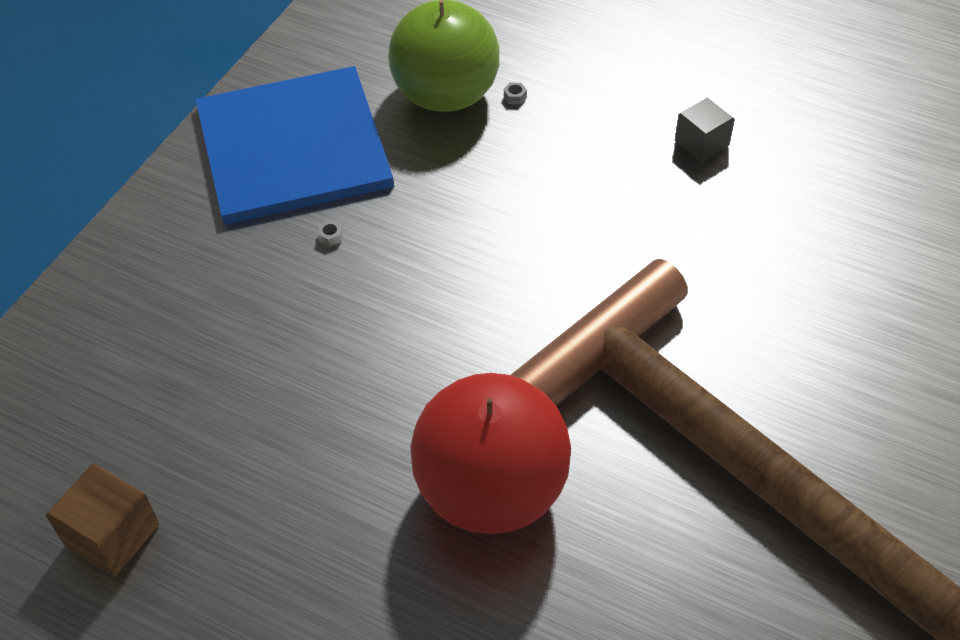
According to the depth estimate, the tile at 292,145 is 29.4 inches from the camera.
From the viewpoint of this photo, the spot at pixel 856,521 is 22.4 inches away.
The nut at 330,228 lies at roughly 28.1 inches from the camera.
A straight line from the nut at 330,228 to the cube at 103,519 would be 8.7 inches long.
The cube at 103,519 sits 22.4 inches from the camera.
